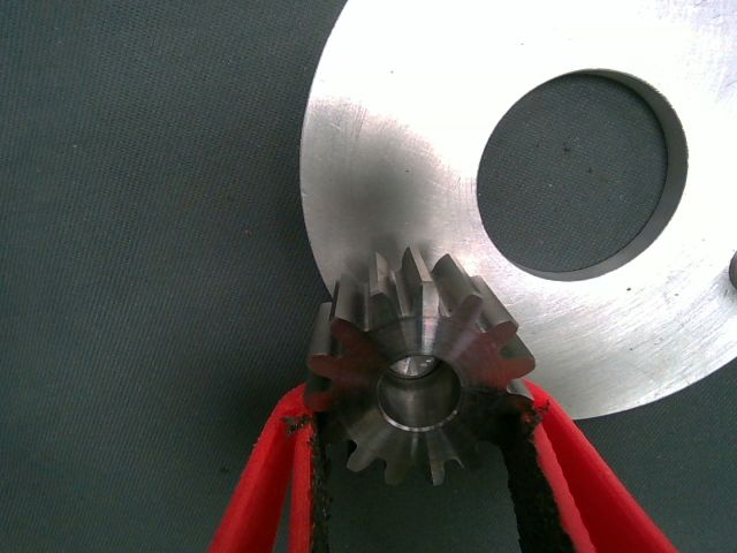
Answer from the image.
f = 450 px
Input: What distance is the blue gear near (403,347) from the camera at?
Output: This image doesn't seem to have a blue gear in it.
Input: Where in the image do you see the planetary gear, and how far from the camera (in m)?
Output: (417,386), 0.086 m
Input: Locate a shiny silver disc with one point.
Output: (439,150)
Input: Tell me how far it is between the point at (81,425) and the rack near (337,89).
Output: There isn't a rack in this view.
